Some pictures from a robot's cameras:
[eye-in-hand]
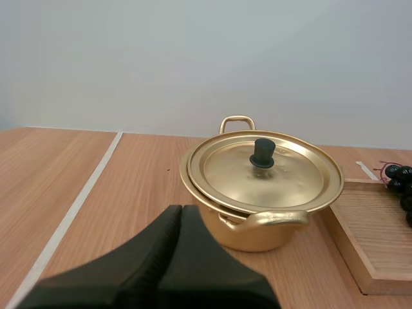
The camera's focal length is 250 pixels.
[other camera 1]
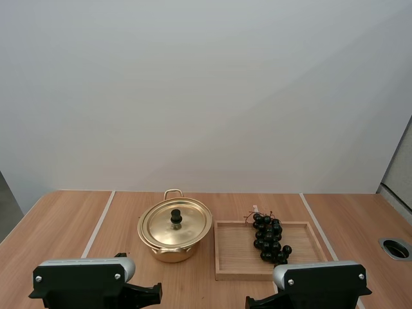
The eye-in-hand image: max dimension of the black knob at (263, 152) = 1.3 in.
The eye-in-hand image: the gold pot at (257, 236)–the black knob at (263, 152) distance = 3.4 in.
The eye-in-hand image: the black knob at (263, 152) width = 0.8 in.
